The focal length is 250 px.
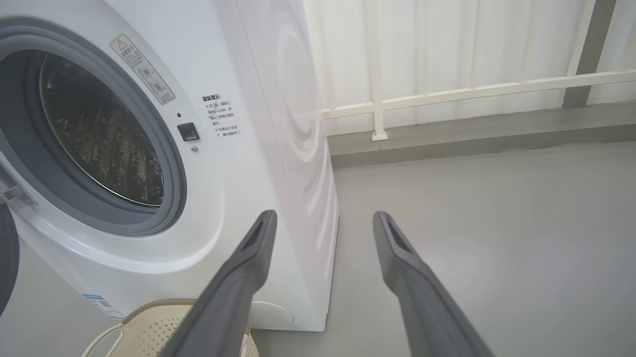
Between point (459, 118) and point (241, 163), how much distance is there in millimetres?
1245

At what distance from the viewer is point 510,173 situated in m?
0.868

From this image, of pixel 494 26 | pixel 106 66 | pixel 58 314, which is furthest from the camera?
pixel 494 26

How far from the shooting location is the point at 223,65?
24.0cm

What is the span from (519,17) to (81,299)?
185.3cm

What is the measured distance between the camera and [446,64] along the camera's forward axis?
101.8 centimetres

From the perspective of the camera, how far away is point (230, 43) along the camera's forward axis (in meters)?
0.234

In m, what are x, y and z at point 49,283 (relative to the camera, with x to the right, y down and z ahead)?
(-0.979, 0.315, 0.854)

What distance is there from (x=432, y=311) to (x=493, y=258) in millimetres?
685

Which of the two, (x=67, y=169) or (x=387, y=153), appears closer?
(x=67, y=169)

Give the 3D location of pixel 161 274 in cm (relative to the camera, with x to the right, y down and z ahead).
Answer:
(-29.2, 14.7, 46.1)

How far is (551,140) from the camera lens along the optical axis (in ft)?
3.059

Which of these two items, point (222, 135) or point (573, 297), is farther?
point (573, 297)

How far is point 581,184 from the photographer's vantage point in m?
0.740

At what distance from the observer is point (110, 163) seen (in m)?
0.527

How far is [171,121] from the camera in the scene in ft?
0.991

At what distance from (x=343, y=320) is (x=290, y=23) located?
0.598 m

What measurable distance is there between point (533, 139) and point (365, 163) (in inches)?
26.77

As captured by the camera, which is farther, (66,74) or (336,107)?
(336,107)

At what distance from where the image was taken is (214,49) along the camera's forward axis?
9.17 inches

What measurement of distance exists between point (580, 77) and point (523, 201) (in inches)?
27.46

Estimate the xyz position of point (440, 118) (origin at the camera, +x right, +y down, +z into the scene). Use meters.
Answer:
(0.625, -0.396, 1.194)

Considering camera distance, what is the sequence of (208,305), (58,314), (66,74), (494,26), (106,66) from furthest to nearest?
1. (494,26)
2. (58,314)
3. (66,74)
4. (106,66)
5. (208,305)
